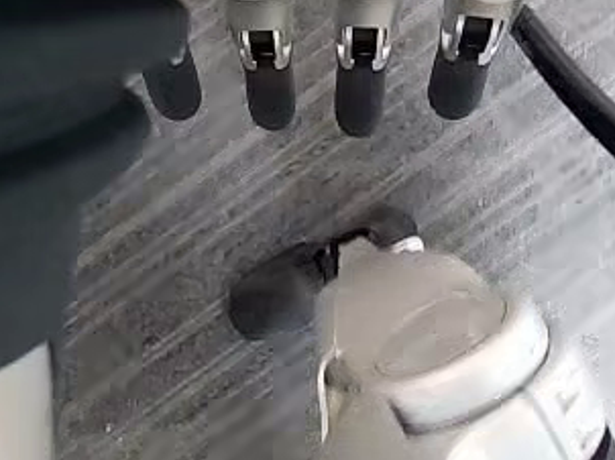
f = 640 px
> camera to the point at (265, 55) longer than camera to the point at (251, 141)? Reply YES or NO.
NO
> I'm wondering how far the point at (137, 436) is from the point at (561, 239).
Somewhere around 42.5 cm.
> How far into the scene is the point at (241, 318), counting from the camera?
It's about 55.6 cm away.
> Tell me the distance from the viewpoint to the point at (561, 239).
Somewhere near 57.1 cm.
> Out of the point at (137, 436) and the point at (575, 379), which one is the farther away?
I'd go with the point at (137, 436).
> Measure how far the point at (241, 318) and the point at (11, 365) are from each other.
49.5 cm
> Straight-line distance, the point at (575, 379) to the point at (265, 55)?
Around 15.4 cm.
